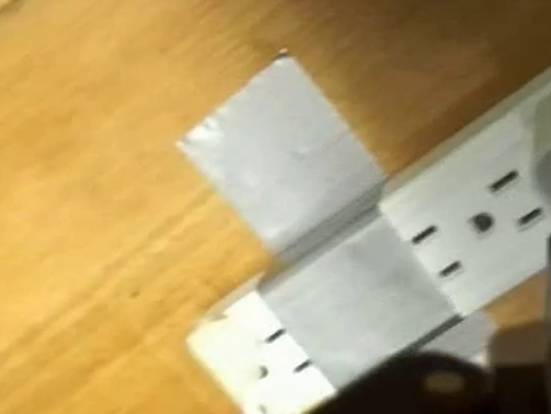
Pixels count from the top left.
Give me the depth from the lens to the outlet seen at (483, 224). Approx. 295 mm.
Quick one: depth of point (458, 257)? Approx. 297 mm.
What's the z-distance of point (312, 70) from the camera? Approx. 320 mm.
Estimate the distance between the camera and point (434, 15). Approx. 305 mm.
